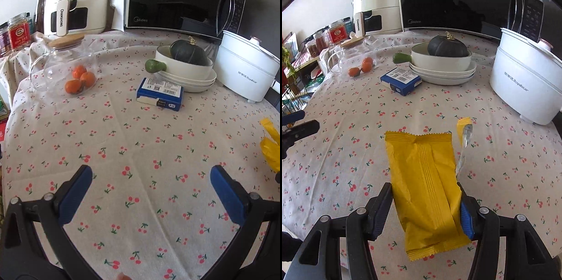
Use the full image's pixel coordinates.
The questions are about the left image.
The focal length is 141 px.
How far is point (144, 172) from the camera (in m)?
0.177
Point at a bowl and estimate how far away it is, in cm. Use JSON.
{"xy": [186, 68], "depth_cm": 26.2}
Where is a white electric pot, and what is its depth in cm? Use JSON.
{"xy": [248, 67], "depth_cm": 28.2}
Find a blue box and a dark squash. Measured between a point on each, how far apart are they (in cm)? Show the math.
Blue box: pixel (160, 94), depth ≈ 26.0 cm
Dark squash: pixel (189, 51), depth ≈ 27.3 cm
Offset in the image plane ≈ 12.6 cm
Depth offset = 27.3 - 26.0 = 1.3 cm
Straight-line distance = √(offset in the image plane² + depth offset²) = √(12.6² + 1.3²) = 12.7 cm
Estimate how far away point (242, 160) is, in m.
0.199
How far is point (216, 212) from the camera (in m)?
0.143
